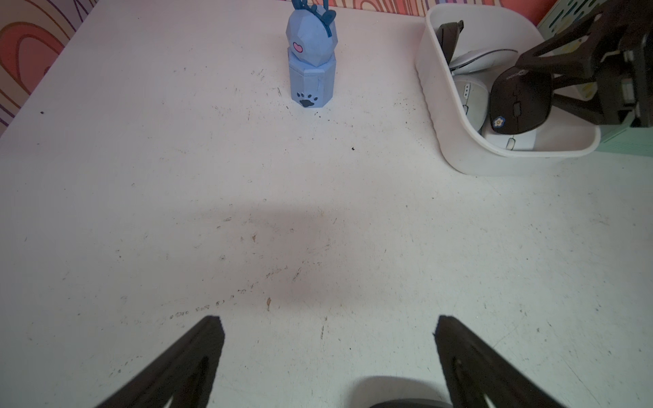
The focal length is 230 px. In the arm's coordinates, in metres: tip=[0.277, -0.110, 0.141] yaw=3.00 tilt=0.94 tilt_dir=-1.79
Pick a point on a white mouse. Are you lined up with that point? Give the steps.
White mouse: at (472, 89)
Spot straight below the gripper: (314, 326)
Gap right in the picture ≈ 0.200 m
Gap up in the picture ≈ 0.257 m
Picture right, in the arm's axes = (cos(yaw), sin(yaw)) = (cos(3.00), sin(3.00)) = (-0.990, 0.141)
Picture up, in the arm's axes = (-sin(yaw), cos(yaw)) = (-0.141, -0.990)
Move = gap right × picture right + gap up × picture up = 0.200 × (-0.990, 0.141) + 0.257 × (-0.141, -0.990) = (-0.234, -0.226) m
New position = tip + move = (0.277, -0.110) + (-0.234, -0.226) = (0.043, -0.336) m
Distance to move = √((-0.234)² + (-0.226)²) = 0.325 m
Lined up (within 0.02 m)? 0.325 ≥ 0.02, so no
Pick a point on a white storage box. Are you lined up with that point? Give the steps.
White storage box: at (568, 138)
Spot straight below the gripper: (314, 326)
Gap right in the picture ≈ 0.299 m
Gap up in the picture ≈ 0.187 m
Picture right, in the arm's axes = (cos(yaw), sin(yaw)) = (cos(3.00), sin(3.00)) = (-0.990, 0.141)
Picture up, in the arm's axes = (-sin(yaw), cos(yaw)) = (-0.141, -0.990)
Move = gap right × picture right + gap up × picture up = 0.299 × (-0.990, 0.141) + 0.187 × (-0.141, -0.990) = (-0.322, -0.143) m
New position = tip + move = (0.277, -0.110) + (-0.322, -0.143) = (-0.045, -0.253) m
Distance to move = √((-0.322)² + (-0.143)²) = 0.352 m
Lined up (within 0.02 m)? 0.352 ≥ 0.02, so no
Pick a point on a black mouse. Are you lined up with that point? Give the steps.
Black mouse: at (522, 88)
Spot straight below the gripper: (314, 326)
Gap right in the picture ≈ 0.243 m
Gap up in the picture ≈ 0.239 m
Picture right, in the arm's axes = (cos(yaw), sin(yaw)) = (cos(3.00), sin(3.00)) = (-0.990, 0.141)
Picture up, in the arm's axes = (-sin(yaw), cos(yaw)) = (-0.141, -0.990)
Move = gap right × picture right + gap up × picture up = 0.243 × (-0.990, 0.141) + 0.239 × (-0.141, -0.990) = (-0.274, -0.202) m
New position = tip + move = (0.277, -0.110) + (-0.274, -0.202) = (0.003, -0.312) m
Distance to move = √((-0.274)² + (-0.202)²) = 0.340 m
Lined up (within 0.02 m)? 0.340 ≥ 0.02, so no
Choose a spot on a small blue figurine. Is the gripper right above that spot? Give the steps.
Small blue figurine: at (311, 34)
Spot straight below the gripper: (314, 326)
Gap right in the picture ≈ -0.013 m
Gap up in the picture ≈ 0.258 m
Picture right, in the arm's axes = (cos(yaw), sin(yaw)) = (cos(3.00), sin(3.00)) = (-0.990, 0.141)
Picture up, in the arm's axes = (-sin(yaw), cos(yaw)) = (-0.141, -0.990)
Move = gap right × picture right + gap up × picture up = -0.013 × (-0.990, 0.141) + 0.258 × (-0.141, -0.990) = (-0.024, -0.257) m
New position = tip + move = (0.277, -0.110) + (-0.024, -0.257) = (0.253, -0.367) m
Distance to move = √((-0.024)² + (-0.257)²) = 0.258 m
Lined up (within 0.02 m)? 0.258 ≥ 0.02, so no
